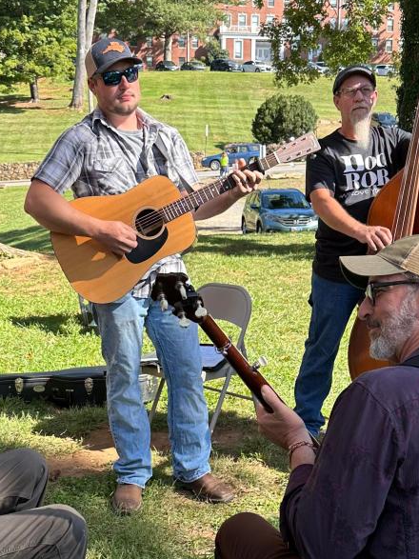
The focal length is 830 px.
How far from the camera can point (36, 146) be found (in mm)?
35613

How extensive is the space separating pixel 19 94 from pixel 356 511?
169ft

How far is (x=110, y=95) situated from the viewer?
14.3 ft

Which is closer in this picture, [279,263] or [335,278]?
[335,278]

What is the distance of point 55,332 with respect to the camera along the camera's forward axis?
852 cm

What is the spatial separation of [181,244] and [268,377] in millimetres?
2728

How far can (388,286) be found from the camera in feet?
7.27

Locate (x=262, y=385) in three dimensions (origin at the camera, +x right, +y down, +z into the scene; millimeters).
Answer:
(171, 343, 2672)

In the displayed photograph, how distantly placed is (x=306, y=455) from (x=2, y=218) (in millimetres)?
19055

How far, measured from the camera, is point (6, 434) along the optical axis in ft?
18.0

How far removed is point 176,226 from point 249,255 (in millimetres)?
9951

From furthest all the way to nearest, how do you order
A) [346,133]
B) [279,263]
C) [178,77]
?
[178,77]
[279,263]
[346,133]

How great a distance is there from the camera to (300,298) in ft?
34.1

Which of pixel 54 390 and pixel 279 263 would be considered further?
pixel 279 263

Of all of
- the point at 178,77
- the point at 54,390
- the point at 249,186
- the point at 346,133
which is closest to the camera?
the point at 249,186

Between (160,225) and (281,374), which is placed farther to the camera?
(281,374)

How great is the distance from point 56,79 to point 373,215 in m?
44.9

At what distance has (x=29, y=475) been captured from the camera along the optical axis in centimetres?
324

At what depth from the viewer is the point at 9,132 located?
38.9 meters

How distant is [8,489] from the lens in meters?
3.18

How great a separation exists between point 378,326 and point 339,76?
267 cm

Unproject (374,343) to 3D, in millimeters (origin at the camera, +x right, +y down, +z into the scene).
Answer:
(455, 177, 2284)

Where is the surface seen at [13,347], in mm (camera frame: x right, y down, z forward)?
(-1872, 652, 7948)
